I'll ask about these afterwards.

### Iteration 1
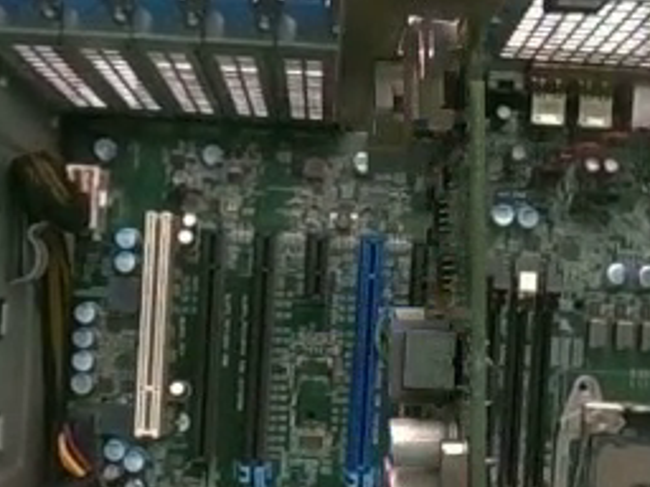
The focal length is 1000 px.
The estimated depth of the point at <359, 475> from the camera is thirty-eight centimetres.
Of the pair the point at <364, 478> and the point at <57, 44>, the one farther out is the point at <364, 478>.
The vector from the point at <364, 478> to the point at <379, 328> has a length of six centimetres.

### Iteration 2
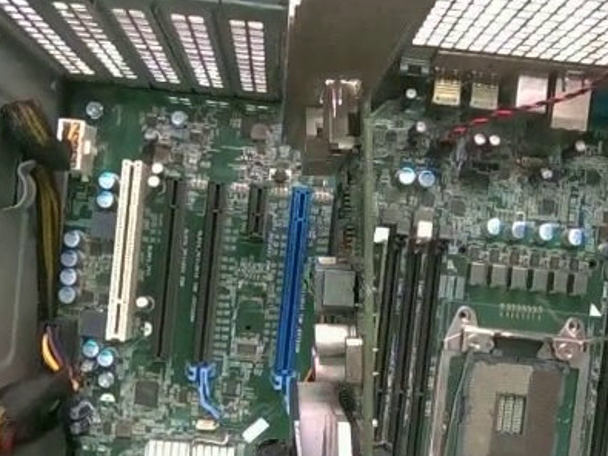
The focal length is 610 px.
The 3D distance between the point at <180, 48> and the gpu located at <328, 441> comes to eighteen centimetres.
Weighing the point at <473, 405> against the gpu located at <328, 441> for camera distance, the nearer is the gpu located at <328, 441>.

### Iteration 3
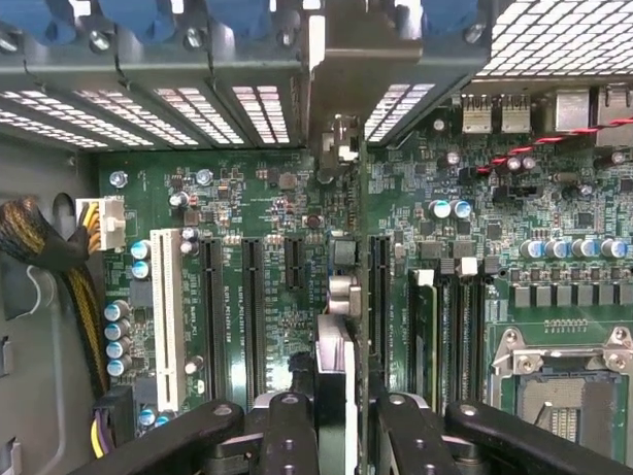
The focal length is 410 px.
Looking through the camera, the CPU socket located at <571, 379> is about twenty centimetres away.
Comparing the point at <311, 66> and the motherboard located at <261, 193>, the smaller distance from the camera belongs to the point at <311, 66>.
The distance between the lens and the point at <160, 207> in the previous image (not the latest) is thirty centimetres.
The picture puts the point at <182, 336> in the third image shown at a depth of twenty centimetres.
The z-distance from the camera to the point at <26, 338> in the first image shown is thirty-six centimetres.
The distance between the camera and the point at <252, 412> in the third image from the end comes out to thirty-eight centimetres.
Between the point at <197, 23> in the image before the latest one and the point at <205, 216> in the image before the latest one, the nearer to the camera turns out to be the point at <197, 23> in the image before the latest one.
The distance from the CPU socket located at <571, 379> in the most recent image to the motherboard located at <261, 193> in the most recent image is eighteen centimetres.
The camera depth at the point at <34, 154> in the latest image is sixteen centimetres.
